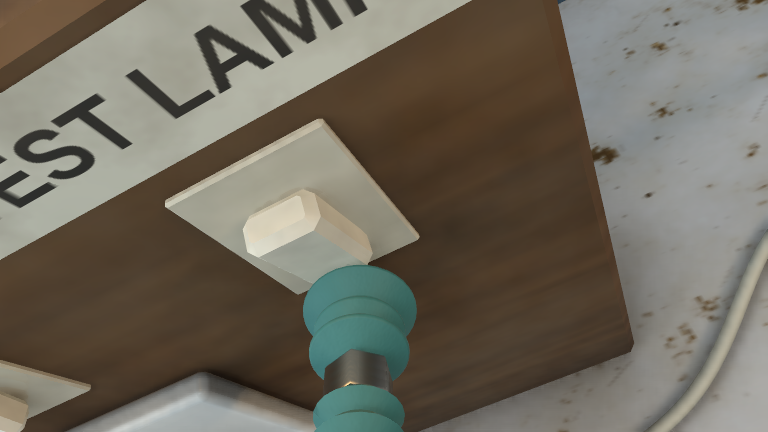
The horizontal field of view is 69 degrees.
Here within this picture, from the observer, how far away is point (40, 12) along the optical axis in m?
0.07

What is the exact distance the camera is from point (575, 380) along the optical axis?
25.0 cm

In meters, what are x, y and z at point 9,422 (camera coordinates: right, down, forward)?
(-0.092, 0.051, 0.138)

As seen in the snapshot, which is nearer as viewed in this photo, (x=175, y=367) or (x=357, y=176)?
(x=357, y=176)

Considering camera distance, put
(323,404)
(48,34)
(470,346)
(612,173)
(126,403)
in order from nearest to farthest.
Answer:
(48,34) → (323,404) → (126,403) → (470,346) → (612,173)

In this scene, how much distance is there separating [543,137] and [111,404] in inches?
5.65

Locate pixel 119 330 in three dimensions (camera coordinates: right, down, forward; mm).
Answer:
(-64, 28, 134)

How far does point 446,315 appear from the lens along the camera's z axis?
0.17m

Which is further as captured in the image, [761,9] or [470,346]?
[761,9]

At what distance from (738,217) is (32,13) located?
0.904ft

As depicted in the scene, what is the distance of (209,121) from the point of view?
90mm

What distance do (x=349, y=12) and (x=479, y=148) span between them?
1.67 inches

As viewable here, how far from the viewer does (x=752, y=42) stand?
0.955 feet

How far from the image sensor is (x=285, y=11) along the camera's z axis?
7.8 centimetres

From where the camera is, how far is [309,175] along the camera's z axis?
0.10m

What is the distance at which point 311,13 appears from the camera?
0.260 feet

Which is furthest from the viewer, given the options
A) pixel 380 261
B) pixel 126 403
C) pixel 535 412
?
pixel 535 412

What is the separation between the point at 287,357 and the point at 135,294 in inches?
2.24

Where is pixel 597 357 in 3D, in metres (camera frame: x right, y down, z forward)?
(0.091, 0.060, 0.239)

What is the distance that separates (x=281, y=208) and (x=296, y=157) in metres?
0.01

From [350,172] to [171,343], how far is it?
7.5 cm

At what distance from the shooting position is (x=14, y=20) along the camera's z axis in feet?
0.24

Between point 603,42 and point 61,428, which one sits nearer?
point 61,428
